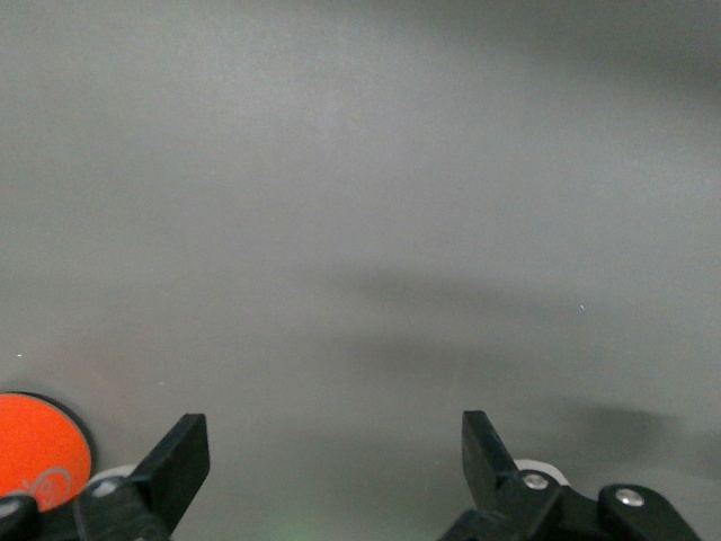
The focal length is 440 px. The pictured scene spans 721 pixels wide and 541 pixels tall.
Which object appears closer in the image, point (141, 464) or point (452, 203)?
point (141, 464)

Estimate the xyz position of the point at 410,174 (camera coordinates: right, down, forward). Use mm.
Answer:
(54, -117, 506)

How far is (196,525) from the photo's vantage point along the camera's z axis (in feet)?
2.059

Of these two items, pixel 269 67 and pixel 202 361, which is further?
pixel 202 361

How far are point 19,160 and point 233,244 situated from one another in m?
0.264

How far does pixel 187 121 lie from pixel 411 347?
0.379m

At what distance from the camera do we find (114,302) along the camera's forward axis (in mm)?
546

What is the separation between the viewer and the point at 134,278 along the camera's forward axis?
0.539m

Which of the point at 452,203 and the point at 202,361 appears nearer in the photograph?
the point at 452,203

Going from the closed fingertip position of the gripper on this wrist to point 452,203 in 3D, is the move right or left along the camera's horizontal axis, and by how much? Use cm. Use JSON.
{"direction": "right", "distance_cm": 11.4}

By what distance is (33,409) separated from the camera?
560mm

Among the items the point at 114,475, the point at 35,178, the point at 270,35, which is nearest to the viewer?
the point at 114,475

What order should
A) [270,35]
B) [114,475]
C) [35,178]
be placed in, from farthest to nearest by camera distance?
[35,178] > [270,35] > [114,475]

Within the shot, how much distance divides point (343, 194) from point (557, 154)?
9.87 inches

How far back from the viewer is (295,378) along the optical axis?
569 mm

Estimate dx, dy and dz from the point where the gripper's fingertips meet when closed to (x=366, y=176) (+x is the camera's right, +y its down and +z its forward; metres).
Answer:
(0.013, -0.177, 0.343)

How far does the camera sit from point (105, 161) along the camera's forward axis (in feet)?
1.657

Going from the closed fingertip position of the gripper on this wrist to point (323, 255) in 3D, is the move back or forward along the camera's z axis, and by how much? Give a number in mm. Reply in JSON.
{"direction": "forward", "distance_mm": 365}

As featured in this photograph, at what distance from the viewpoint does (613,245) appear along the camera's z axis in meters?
0.524

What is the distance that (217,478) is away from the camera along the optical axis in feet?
1.993

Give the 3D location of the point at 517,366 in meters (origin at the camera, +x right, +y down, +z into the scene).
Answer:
(0.198, 0.118, 0.562)

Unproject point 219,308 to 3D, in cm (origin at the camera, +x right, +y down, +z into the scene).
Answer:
(-18.2, 4.1, 54.7)

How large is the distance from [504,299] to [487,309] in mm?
24

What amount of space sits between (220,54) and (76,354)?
0.417m

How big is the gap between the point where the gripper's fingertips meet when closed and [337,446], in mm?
462

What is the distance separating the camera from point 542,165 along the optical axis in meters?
0.502

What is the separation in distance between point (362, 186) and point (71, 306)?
1.301 feet
